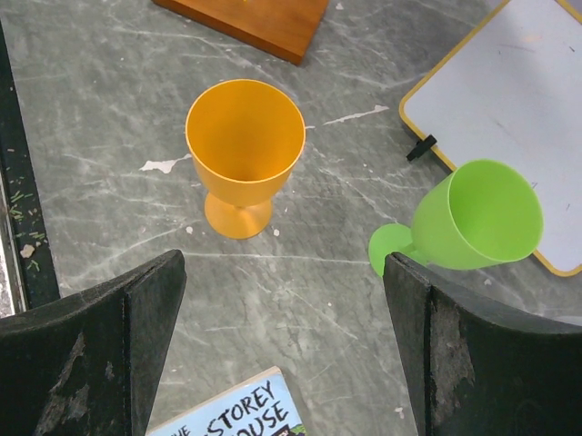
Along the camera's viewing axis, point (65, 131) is 39 centimeters out.
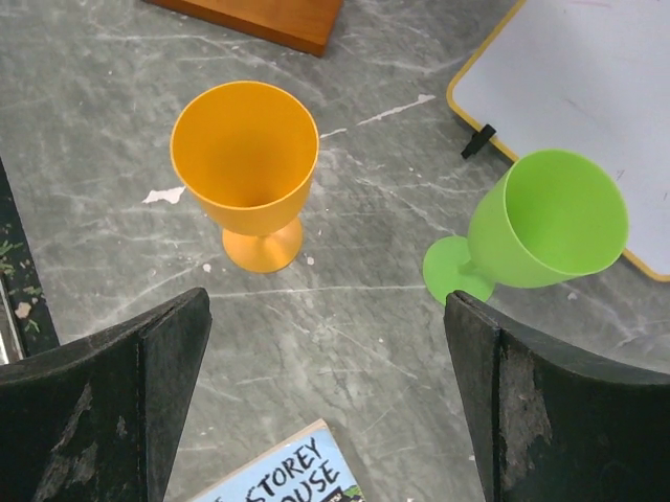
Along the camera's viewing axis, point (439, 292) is 39 centimeters out.
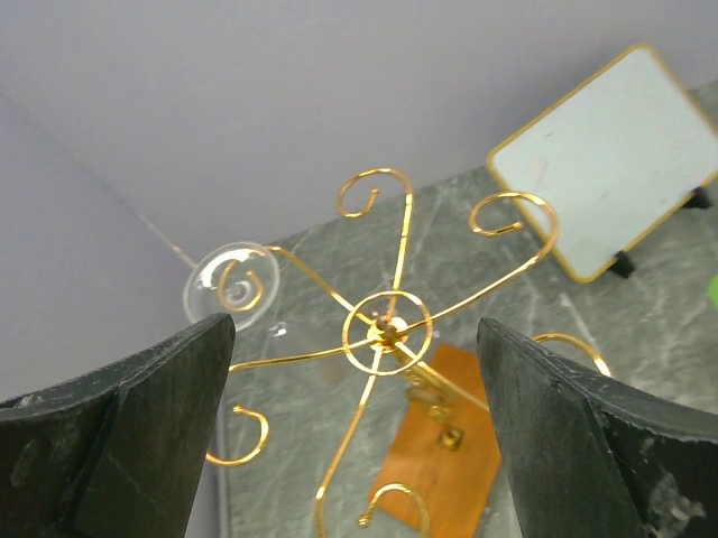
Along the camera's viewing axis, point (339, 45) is 54 centimeters out.
